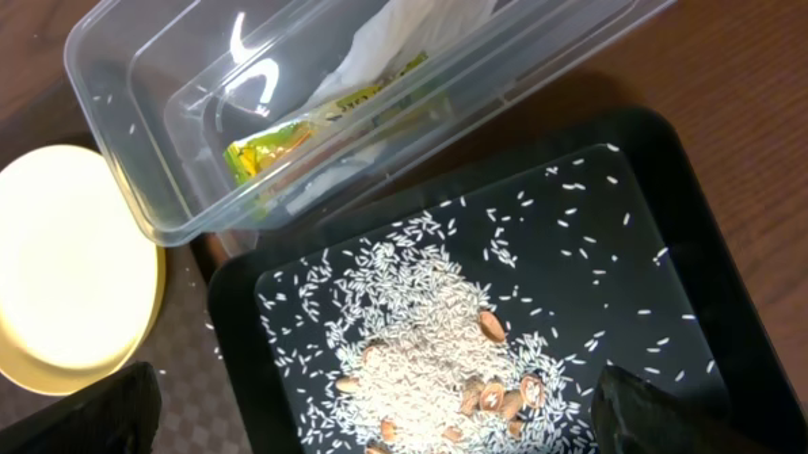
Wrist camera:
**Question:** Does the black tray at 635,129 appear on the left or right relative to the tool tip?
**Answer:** Right

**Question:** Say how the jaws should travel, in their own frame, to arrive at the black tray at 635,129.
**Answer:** Right: 13.5 centimetres, up: 3.1 centimetres, forward: 15.7 centimetres

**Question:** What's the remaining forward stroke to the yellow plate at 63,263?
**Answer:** 23.3 centimetres

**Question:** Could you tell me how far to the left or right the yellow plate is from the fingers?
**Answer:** Left: 24.4 centimetres

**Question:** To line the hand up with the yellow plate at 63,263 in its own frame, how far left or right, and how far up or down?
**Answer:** Left: 24.4 centimetres, down: 8.8 centimetres

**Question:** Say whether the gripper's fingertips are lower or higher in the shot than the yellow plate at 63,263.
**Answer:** Lower

